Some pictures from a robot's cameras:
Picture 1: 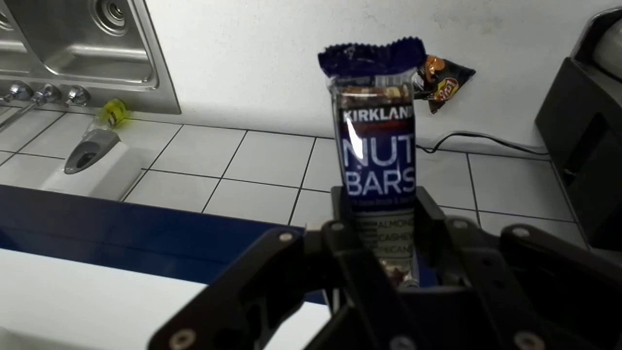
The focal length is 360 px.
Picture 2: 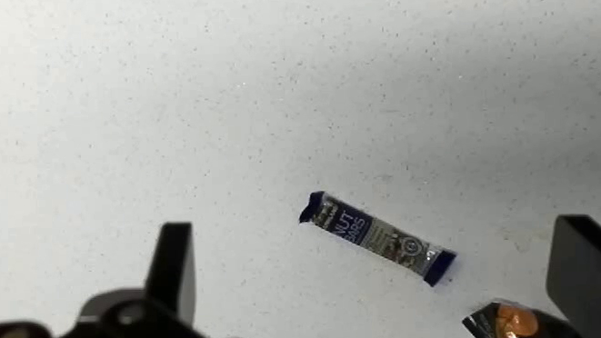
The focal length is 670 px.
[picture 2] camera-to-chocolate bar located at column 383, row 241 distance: 728 millimeters
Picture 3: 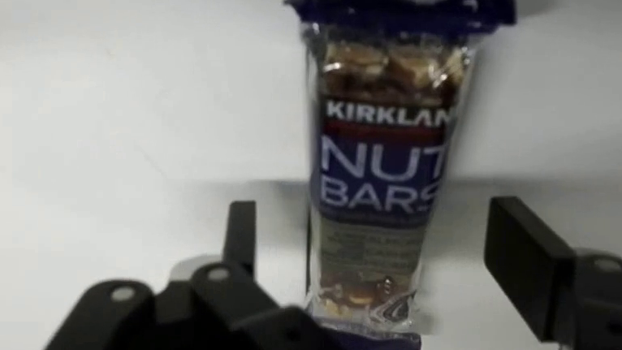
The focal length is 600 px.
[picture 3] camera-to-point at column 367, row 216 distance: 162 millimeters
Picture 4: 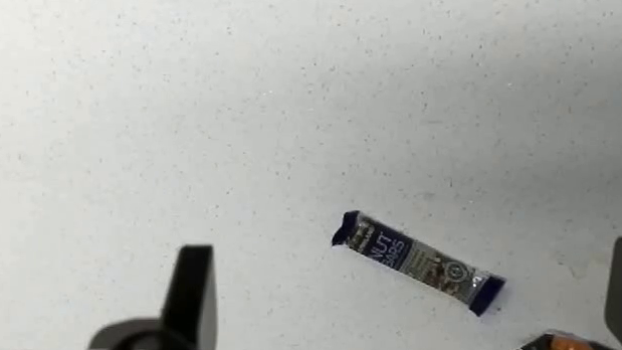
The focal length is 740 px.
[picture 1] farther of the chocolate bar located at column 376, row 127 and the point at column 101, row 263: The point at column 101, row 263
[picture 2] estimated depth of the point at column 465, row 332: 754 millimeters
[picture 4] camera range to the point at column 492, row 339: 739 millimeters
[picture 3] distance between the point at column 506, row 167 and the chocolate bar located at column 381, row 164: 40 millimeters
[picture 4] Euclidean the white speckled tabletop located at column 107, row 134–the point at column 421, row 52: 326 millimeters
